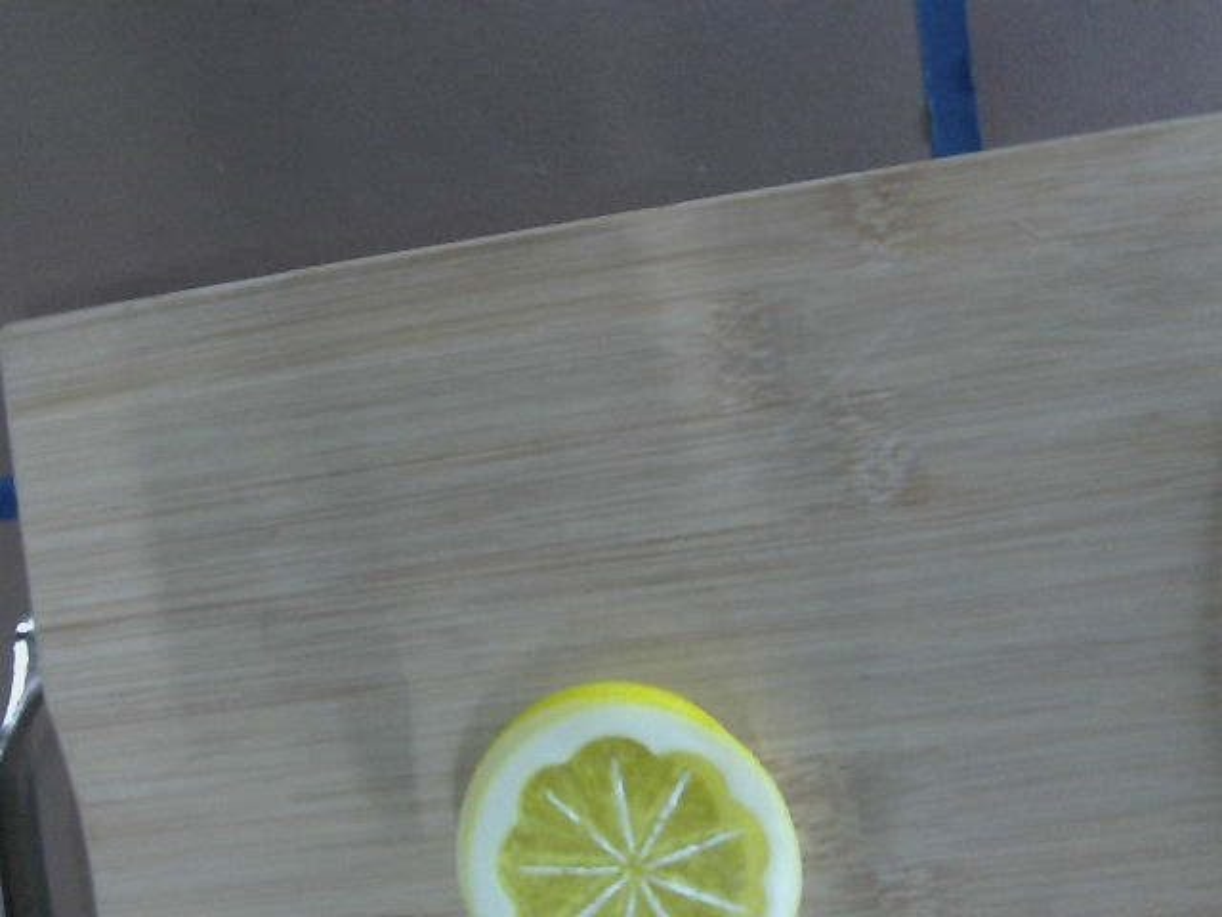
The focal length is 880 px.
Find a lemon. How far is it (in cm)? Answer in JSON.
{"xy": [613, 803], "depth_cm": 17.1}
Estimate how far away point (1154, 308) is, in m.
0.179
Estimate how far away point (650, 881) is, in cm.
17.0
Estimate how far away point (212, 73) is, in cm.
21.0
